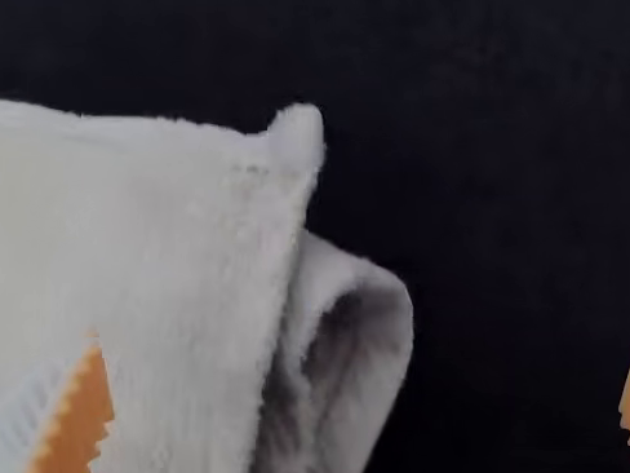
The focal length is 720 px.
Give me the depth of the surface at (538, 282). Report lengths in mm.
Its depth is about 149 mm.
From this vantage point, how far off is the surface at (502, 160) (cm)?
Close to 16.1 cm.
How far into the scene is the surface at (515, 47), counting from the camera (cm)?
The surface at (515, 47) sits about 16.9 cm away.
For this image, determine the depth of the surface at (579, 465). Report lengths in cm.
Roughly 13.2 cm.
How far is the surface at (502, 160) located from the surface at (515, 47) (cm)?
It's about 3.2 cm.
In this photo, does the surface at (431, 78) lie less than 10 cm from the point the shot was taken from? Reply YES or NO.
NO
